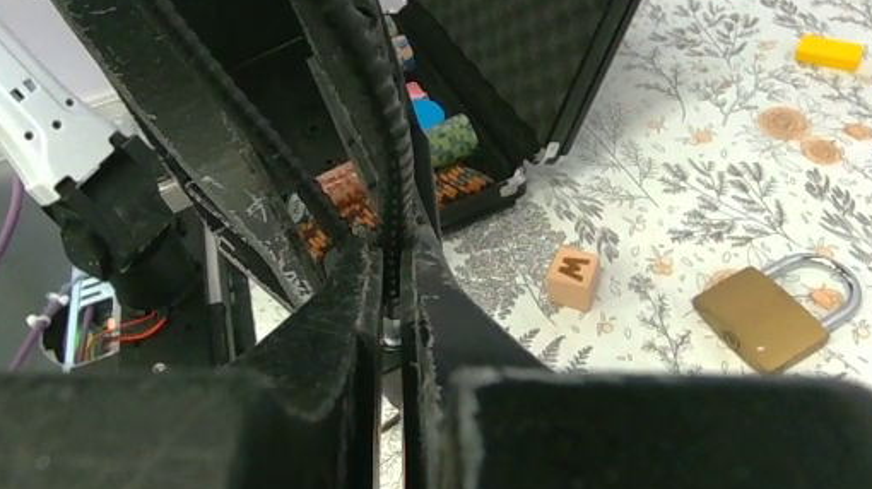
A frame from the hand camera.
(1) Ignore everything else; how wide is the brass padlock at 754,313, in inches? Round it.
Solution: 2 in
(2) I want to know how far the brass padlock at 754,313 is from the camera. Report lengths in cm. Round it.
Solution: 48 cm
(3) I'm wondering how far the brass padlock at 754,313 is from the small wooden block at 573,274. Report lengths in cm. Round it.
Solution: 12 cm
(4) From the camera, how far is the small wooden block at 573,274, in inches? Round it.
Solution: 20 in
